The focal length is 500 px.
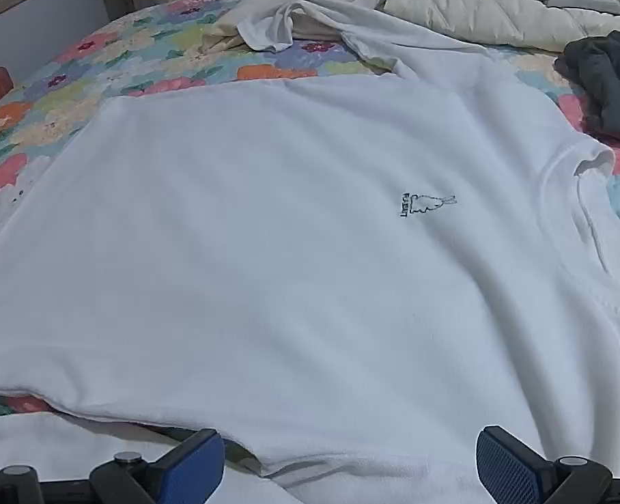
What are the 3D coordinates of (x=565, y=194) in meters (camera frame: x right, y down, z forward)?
(0.204, -0.052, 0.374)

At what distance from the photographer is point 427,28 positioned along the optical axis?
0.66 meters

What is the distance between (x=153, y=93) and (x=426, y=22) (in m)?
0.40

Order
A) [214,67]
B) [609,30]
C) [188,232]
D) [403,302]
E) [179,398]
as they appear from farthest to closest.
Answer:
[214,67] → [609,30] → [188,232] → [403,302] → [179,398]

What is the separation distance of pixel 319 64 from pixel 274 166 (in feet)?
0.82

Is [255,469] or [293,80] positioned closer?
[255,469]

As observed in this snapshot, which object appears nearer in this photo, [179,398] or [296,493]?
[296,493]

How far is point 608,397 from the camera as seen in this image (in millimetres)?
232

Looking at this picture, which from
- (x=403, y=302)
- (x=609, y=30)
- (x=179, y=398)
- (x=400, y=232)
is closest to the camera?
(x=179, y=398)

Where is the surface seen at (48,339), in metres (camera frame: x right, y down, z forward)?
(-0.208, 0.063, 0.360)

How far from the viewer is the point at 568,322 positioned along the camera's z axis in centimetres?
28.3

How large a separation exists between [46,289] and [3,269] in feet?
0.28

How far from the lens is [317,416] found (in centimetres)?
26.8

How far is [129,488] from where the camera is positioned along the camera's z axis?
7.9cm

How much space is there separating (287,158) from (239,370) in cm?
24.5

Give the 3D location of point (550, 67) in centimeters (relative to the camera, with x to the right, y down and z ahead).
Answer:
(29.8, -24.6, 56.8)

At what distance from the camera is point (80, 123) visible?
2.237ft

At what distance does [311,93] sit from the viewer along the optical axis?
0.57 m

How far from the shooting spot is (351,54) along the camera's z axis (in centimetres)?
66.8

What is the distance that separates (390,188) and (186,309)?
0.19 meters

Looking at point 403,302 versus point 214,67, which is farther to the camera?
point 214,67

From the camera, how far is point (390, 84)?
0.55m

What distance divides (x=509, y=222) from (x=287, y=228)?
170mm
